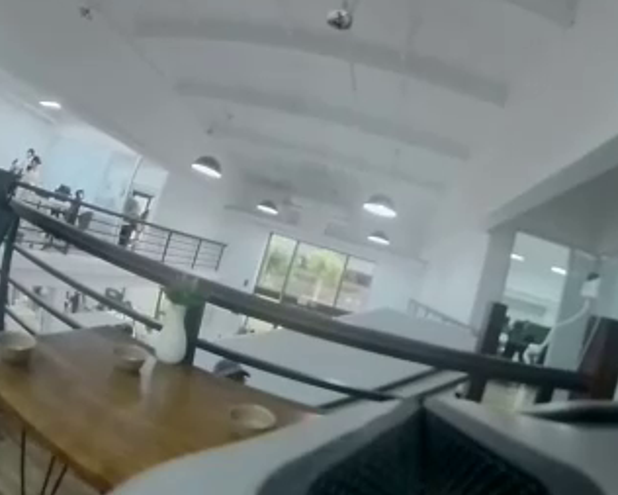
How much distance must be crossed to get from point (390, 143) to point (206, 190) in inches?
190.20

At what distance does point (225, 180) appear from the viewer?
769.8 cm

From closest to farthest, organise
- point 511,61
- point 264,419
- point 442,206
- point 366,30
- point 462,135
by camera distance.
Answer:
point 264,419, point 511,61, point 366,30, point 462,135, point 442,206

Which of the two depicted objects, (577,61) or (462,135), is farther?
(462,135)

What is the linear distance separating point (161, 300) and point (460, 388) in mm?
9179

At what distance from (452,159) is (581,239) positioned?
8.695 ft

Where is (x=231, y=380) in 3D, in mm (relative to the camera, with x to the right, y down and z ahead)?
(-291, 460, 1037)

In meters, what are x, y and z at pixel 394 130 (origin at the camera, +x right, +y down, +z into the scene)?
(1.307, -1.963, 4.562)

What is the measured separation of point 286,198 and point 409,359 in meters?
6.704

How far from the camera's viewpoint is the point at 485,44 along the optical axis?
7.664 feet

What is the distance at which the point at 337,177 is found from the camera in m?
6.961

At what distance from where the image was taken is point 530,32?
1.897m

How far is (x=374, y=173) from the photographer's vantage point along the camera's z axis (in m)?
6.102

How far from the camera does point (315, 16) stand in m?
2.996

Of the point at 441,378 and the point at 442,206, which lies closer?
the point at 441,378

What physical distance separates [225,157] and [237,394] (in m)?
7.314

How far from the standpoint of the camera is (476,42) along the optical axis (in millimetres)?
2385

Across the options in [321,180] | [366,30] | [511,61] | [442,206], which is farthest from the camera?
[321,180]

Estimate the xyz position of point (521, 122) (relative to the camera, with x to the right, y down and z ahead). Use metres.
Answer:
(1.944, -1.265, 2.214)

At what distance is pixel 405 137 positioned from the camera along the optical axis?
14.849 feet

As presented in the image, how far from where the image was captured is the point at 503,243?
10.408 ft

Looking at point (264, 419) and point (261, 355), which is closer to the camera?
point (264, 419)

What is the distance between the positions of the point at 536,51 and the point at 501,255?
96.32 inches
